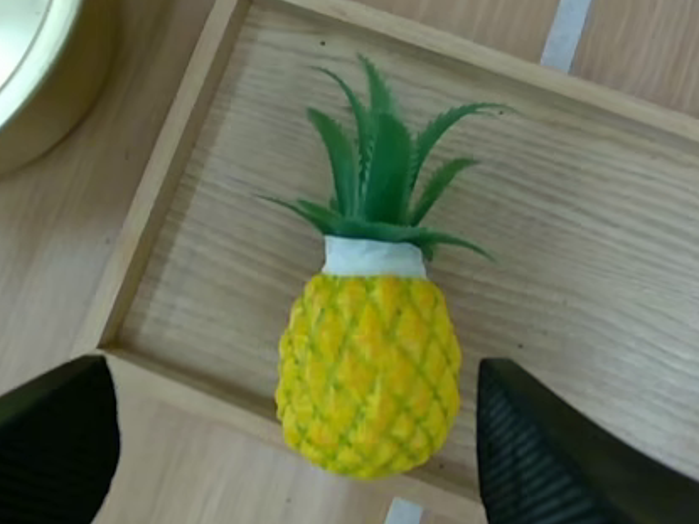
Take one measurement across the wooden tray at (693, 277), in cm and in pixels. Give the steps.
Real span ≈ 15.8 cm
Edge pixels: (430, 506), (574, 80)
Span in pixels = √((574 - 430)² + (506 - 80)²) = 450 px
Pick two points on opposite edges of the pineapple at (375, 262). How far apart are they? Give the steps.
Real span ≈ 11.7 cm
Edge pixels: (361, 477), (387, 86)
Span in pixels = √((387 - 361)² + (477 - 86)²) = 392 px
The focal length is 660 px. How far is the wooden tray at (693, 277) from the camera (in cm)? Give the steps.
Distance = focal length · real span / span in pixels = 660 · 15.8 / 450 = 23.2 cm
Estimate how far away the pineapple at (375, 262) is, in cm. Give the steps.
Distance = focal length · real span / span in pixels = 660 · 11.7 / 392 = 19.7 cm
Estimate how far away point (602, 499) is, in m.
0.067
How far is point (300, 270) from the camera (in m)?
0.248
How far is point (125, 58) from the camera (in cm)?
27.2
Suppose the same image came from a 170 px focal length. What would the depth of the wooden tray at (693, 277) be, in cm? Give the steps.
Distance = focal length · real span / span in pixels = 170 · 15.8 / 450 = 6.0 cm
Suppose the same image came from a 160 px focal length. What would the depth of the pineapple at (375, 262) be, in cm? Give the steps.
Distance = focal length · real span / span in pixels = 160 · 11.7 / 392 = 4.8 cm
